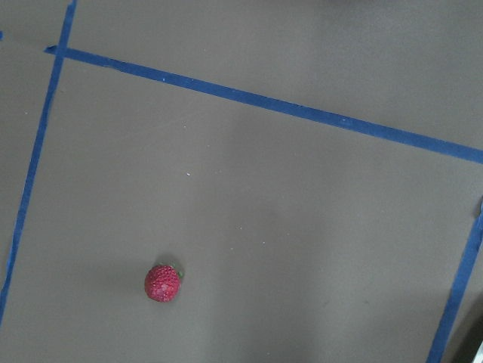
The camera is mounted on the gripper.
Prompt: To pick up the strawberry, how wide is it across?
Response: Around 2.9 cm.

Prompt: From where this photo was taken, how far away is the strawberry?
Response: Around 29.7 cm.

